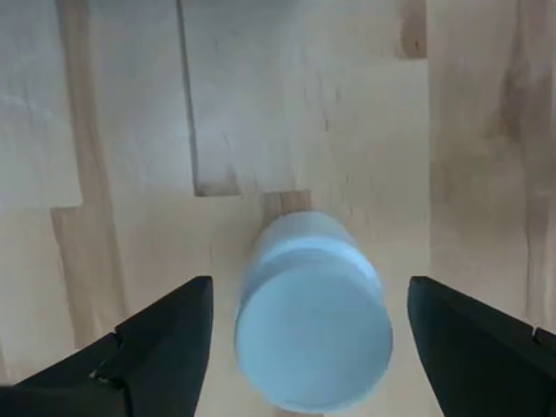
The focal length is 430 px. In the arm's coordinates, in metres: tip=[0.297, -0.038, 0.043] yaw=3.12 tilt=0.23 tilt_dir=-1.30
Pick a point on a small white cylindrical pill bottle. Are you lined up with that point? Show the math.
Small white cylindrical pill bottle: at (313, 312)
Where the gripper would land: (320, 300)
Error right in the image ≈ -0.002 m
Error up in the image ≈ 0.003 m
Image right, in the arm's axes = (cos(yaw), sin(yaw)) = (cos(3.12), sin(3.12)) = (-1.000, 0.022)
Image up, in the arm's axes = (-sin(yaw), cos(yaw)) = (-0.022, -1.000)
Move = error right * image right + error up * image up = -0.002 * (-1.000, 0.022) + 0.003 * (-0.022, -1.000) = (0.002, -0.003) m
New position = tip + move = (0.297, -0.038) + (0.002, -0.003) = (0.299, -0.041) m
Length of the move = sqrt(0.002^2 + (-0.003)^2) = 0.004 m
Lined up (within 0.02 m)? 0.004 < 0.02, so yes
